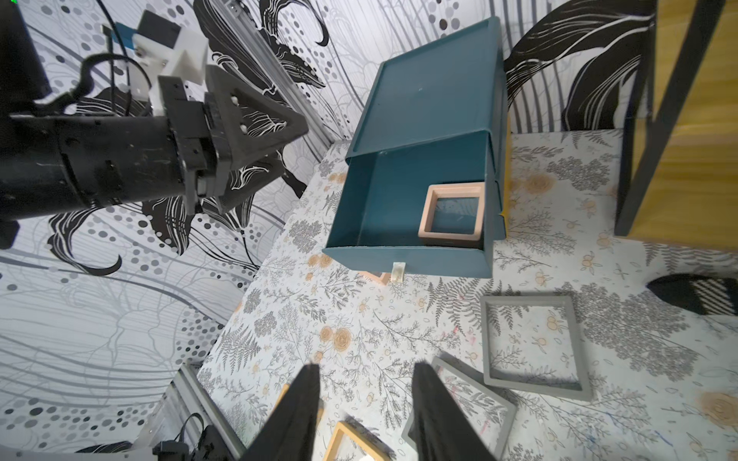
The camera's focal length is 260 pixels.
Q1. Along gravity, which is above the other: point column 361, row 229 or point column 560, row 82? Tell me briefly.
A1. Of point column 361, row 229 and point column 560, row 82, point column 361, row 229 is higher.

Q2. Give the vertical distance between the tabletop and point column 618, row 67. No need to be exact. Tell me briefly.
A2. Relative to the tabletop, the height of point column 618, row 67 is 8cm.

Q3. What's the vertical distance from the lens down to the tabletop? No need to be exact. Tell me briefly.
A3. The lens's height over the tabletop is 42cm.

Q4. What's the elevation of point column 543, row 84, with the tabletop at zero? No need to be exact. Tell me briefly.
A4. Point column 543, row 84 is 7cm above the tabletop.

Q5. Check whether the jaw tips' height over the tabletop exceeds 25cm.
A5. yes

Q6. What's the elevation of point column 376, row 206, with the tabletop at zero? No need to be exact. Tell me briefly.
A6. Measured up from the tabletop, point column 376, row 206 is at 15cm.

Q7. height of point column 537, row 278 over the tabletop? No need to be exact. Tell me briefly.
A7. Measured up from the tabletop, point column 537, row 278 is at 0cm.

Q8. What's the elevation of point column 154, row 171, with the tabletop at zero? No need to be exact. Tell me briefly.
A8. Point column 154, row 171 is 38cm above the tabletop.

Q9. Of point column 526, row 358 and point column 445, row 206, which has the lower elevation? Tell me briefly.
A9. Of point column 526, row 358 and point column 445, row 206, point column 526, row 358 is lower.

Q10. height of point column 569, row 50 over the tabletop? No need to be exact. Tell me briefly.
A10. Relative to the tabletop, the height of point column 569, row 50 is 12cm.

